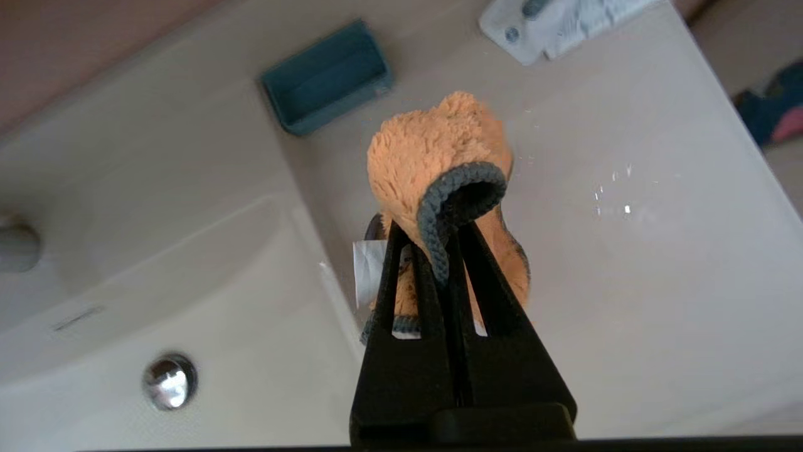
(1) Tell me how long the blue tray at (326, 78) is, end to end. In cm, please.
Solution: About 12.4 centimeters.
(2) Estimate the blue tray at (326, 78)'s real width, not how big it looks in the image. In cm, please.
Solution: About 6.9 centimeters.
(3) Find the real distance, not the image one, between the white packet at (564, 25) and the blue tray at (326, 78). In cm, please.
Solution: About 23.7 centimeters.
